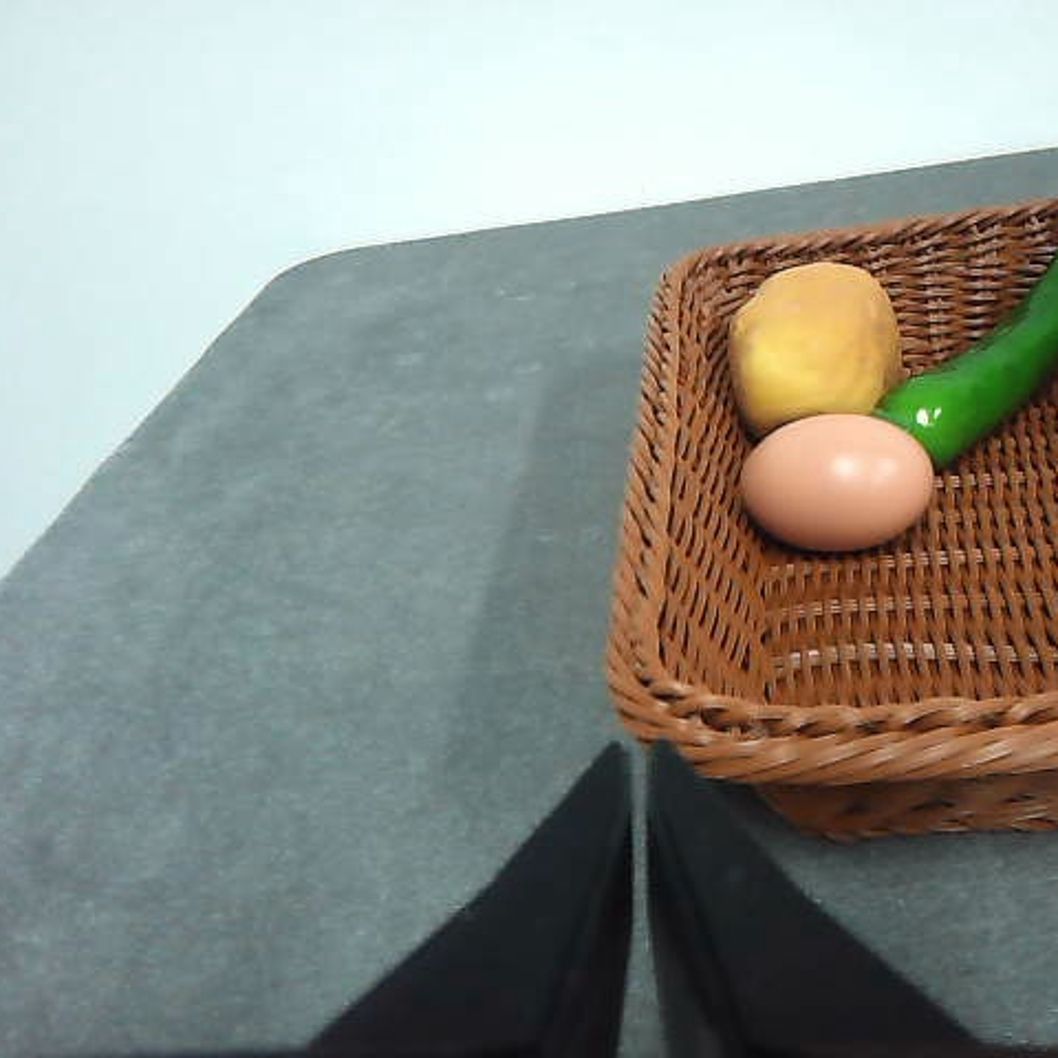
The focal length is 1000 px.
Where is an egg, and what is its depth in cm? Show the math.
Position in the image: (832, 483)
Edges: (741, 482), (933, 482)
Apparent span = 933 - 741 = 192 px
Real span ~ 5.9 cm
Distance = focal length * real span / apparent span = 1000 * 5.9 / 192 = 30.7 cm
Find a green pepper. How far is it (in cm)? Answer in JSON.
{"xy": [948, 406], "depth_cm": 34.0}
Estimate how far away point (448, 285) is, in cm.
64.1
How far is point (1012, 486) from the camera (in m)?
0.34
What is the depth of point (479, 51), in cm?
65.1
